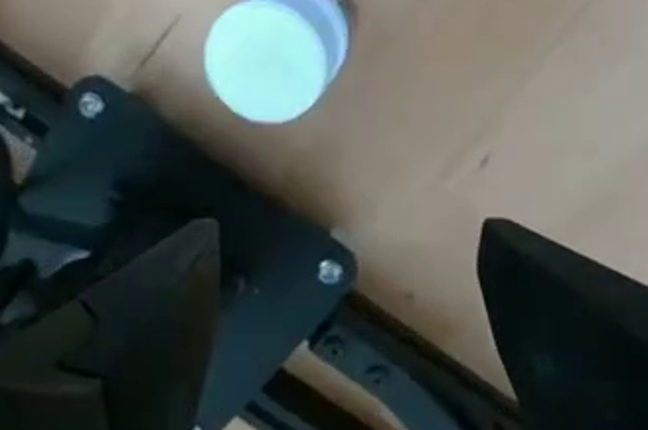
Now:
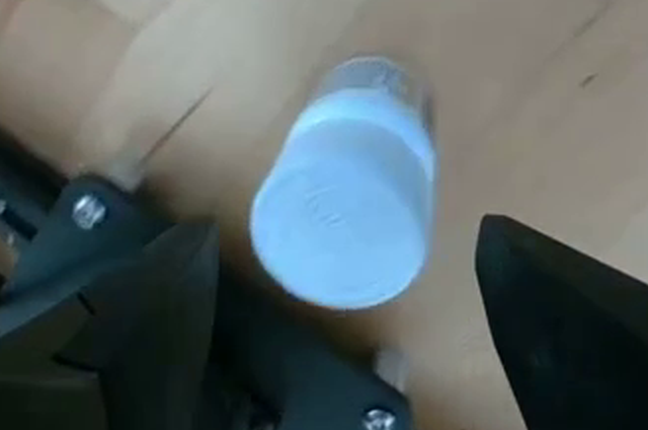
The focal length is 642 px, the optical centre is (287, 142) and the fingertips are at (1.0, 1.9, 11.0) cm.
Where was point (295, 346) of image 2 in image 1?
[263, 217]
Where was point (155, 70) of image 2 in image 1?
out of view
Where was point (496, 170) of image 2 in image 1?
[406, 54]
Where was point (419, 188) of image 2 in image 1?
[331, 38]
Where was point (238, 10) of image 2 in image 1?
out of view
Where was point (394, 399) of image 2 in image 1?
[343, 255]
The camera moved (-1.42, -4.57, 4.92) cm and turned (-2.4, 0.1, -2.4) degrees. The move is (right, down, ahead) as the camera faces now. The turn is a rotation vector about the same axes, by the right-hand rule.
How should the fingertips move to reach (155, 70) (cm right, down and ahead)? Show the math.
In image 1: out of view, so can't triangulate
Depth ≈ 19.1 cm
Right of the camera = (x − centre x) × depth ÷ focal length = (155 − 287) × 19.1 ÷ 642 = -3.9 cm
Down from the camera = (y − centre y) × depth ÷ focal length = (70 − 142) × 19.1 ÷ 642 = -2.1 cm
From the fingertips = (right, down, depth) − fingertips = (-3.9, -2.1, 19.1) − (1.0, 1.9, 11.0) = (-4.9, -4.0, 8.1) cm
Between the fingers? no
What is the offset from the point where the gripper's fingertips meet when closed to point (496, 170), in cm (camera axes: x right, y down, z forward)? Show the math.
In image 1: (406, 54)
Lens distortion: small
Corrected for the turn = (406, 54) rotated by (2.4, -0.1, 2.4) degrees = (410, 32)
Disparity in y = 32 − 170 = -138 px
Pixels from centre = 32 − 142 = -110 px
Depth = (focal length × move down − pixels from centre × move ahead) ÷ disparity = (642 × (-4.57) − (-110) × 4.92) ÷ (-138) = (-2933.94 − (-541.2)) ÷ (-138) = -2392.74 ÷ (-138) = 17.3 cm
Right of the camera = (x − centre x) × depth ÷ focal length = (496 − 287) × 17.3 ÷ 642 = 5.6 cm
Down from the camera = (y − centre y) × depth ÷ focal length = (170 − 142) × 17.3 ÷ 642 = 0.8 cm
From the fingertips = (right, down, depth) − fingertips = (5.6, 0.8, 17.3) − (1.0, 1.9, 11.0) = (4.6, -1.1, 6.3) cm
Between the fingers? no
